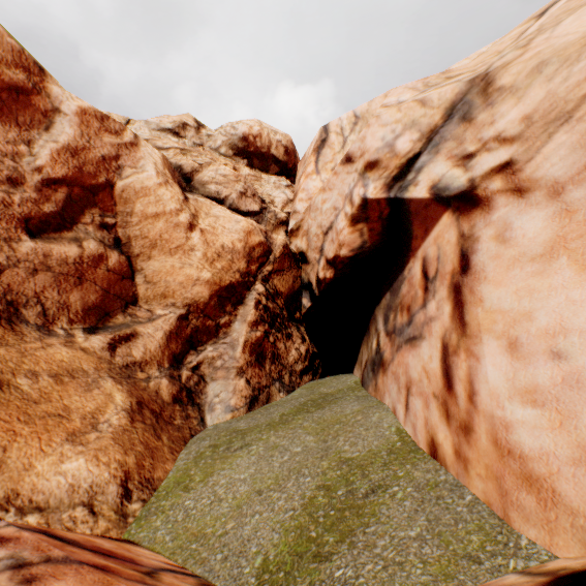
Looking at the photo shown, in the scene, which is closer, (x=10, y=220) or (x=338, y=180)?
(x=10, y=220)

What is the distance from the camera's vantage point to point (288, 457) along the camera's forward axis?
6.16 metres

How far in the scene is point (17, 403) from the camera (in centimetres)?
511

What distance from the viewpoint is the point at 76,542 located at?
156 inches

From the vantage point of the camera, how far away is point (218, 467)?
6362 mm

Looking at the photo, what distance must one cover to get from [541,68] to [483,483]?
535 cm

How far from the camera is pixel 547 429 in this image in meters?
3.24

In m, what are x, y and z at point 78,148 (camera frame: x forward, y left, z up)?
(7.18, 4.74, 3.20)

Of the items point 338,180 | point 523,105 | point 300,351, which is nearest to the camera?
point 523,105

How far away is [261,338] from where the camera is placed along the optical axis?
32.0ft

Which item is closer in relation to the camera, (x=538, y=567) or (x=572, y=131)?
(x=538, y=567)

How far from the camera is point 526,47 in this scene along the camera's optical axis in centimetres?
530

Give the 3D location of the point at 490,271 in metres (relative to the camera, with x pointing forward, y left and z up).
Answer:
(4.29, -2.55, 0.29)

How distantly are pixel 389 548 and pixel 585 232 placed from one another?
3.82 m

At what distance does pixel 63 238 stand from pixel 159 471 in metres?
5.13

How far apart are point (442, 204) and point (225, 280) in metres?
5.68

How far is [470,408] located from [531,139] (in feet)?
11.5

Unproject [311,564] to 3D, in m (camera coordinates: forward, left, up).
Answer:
(3.77, -0.21, -3.03)

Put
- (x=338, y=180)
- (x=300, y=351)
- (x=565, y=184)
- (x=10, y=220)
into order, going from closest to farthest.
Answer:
(x=565, y=184) → (x=10, y=220) → (x=338, y=180) → (x=300, y=351)

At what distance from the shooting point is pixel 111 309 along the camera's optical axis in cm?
769

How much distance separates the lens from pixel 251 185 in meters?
11.1

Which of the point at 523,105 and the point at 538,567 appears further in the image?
the point at 523,105

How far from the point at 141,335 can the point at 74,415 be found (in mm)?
2426
